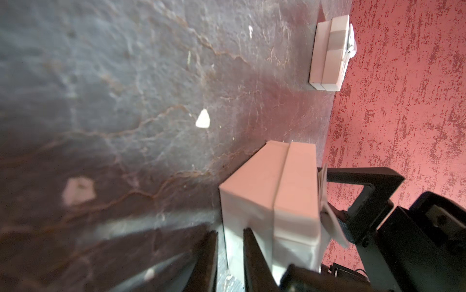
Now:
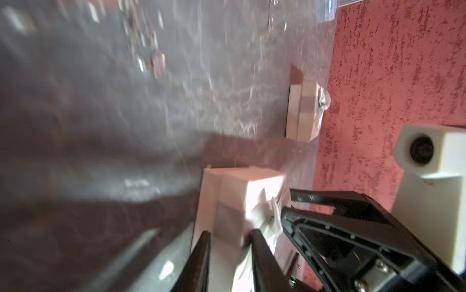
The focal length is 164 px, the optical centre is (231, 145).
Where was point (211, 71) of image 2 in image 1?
out of view
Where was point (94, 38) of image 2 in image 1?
out of view
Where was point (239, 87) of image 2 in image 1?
out of view
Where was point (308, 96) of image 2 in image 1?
[338, 30]
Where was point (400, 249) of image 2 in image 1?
moved
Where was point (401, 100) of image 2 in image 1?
[417, 81]
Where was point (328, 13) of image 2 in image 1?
out of view
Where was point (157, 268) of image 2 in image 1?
[194, 102]
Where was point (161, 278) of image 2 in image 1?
[196, 123]
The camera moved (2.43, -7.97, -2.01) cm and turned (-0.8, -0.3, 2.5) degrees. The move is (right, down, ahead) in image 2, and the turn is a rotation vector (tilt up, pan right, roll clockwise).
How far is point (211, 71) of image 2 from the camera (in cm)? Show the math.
In image 1: out of view, so can't triangulate
Depth ≈ 10.3 cm
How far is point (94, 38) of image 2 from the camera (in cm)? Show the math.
In image 1: out of view, so can't triangulate
Depth ≈ 5.5 cm
